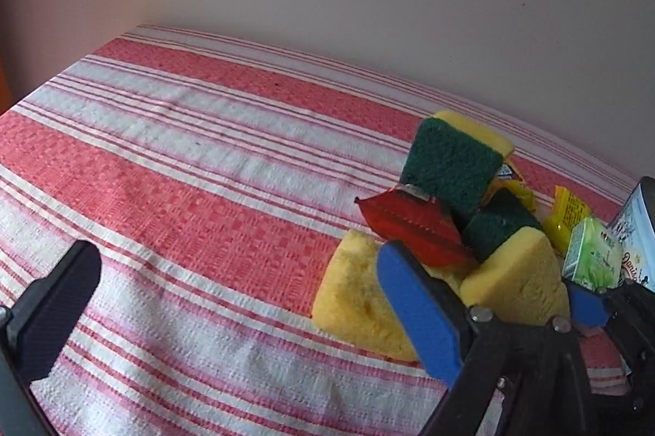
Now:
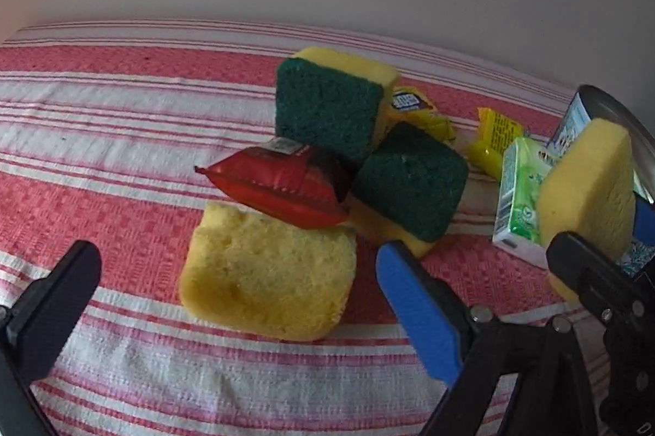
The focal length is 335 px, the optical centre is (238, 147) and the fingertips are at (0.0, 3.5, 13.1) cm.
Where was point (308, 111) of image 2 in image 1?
[436, 166]
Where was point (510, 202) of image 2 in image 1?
[572, 272]
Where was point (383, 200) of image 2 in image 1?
[484, 253]
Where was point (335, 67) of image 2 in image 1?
[467, 133]
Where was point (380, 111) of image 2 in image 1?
[495, 176]
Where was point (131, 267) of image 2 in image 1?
[264, 276]
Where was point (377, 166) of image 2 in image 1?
[483, 223]
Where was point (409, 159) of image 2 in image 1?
[508, 222]
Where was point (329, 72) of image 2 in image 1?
[463, 136]
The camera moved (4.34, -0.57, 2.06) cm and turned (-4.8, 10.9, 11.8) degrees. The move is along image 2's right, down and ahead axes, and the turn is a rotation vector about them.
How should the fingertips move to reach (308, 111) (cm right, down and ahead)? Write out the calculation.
In image 1: (436, 166)
Lens distortion: too large to triangulate
Depth: about 16.3 cm
Right of the camera = (x - centre x) * depth / focal length = (308 - 238) * 16.3 / 335 = 3.4 cm
Down from the camera = (y - centre y) * depth / focal length = (111 - 147) * 16.3 / 335 = -1.8 cm
From the fingertips = (right, down, depth) - fingertips = (3.4, -1.8, 16.3) - (0.0, 3.5, 13.1) = (3.4, -5.3, 3.2) cm
Between the fingers? no
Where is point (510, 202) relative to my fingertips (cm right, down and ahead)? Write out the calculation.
In image 1: (572, 272)
Lens distortion: too large to triangulate
Depth: about 14.3 cm
Right of the camera: about 15.7 cm
Down from the camera: about 3.2 cm
From the fingertips = (right, down, depth) - fingertips = (15.7, 3.2, 14.3) - (0.0, 3.5, 13.1) = (15.7, -0.3, 1.2) cm
Between the fingers? no
